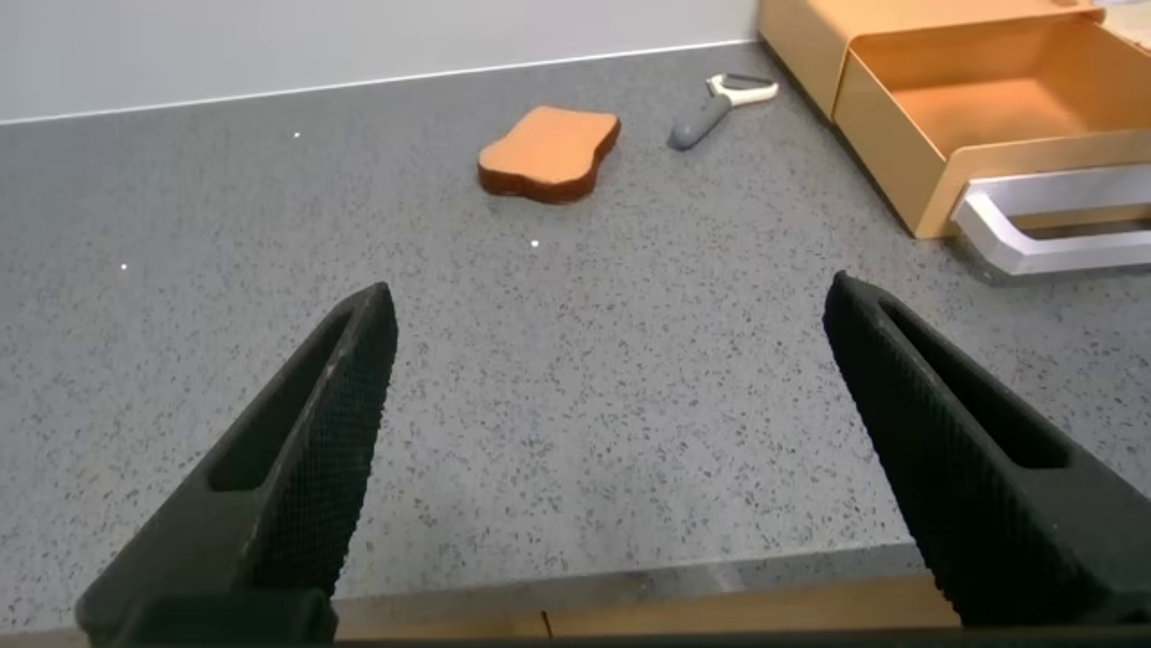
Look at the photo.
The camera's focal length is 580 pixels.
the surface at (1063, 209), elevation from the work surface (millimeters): 15
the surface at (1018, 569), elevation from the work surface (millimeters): 185
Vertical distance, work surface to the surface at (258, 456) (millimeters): 194
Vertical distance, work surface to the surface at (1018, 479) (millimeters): 191
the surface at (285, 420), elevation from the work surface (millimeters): 193
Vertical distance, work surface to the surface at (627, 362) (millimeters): 0
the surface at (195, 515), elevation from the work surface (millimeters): 197
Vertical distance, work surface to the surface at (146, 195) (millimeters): 0
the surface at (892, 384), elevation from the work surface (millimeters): 179
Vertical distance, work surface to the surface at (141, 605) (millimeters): 201
